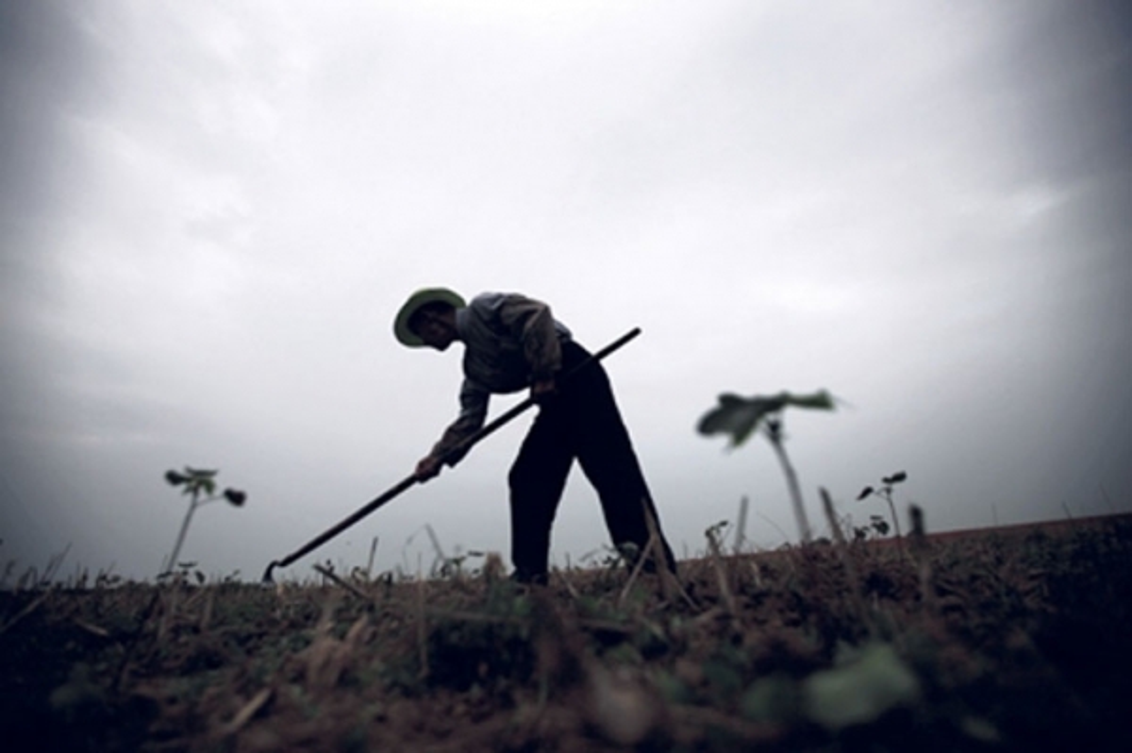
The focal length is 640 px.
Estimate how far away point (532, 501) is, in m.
2.400
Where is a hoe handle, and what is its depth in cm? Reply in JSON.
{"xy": [446, 455], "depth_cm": 268.7}
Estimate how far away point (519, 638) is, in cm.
132.1
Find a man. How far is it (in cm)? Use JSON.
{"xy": [557, 429], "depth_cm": 247.3}
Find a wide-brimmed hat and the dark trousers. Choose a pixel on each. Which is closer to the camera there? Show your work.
Wide-brimmed hat: pixel (416, 304), depth ~ 291.3 cm
Dark trousers: pixel (597, 457), depth ~ 233.5 cm
Compare the depths: 233.5 < 291.3
Closer to the camera: dark trousers
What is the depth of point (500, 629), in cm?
133.6
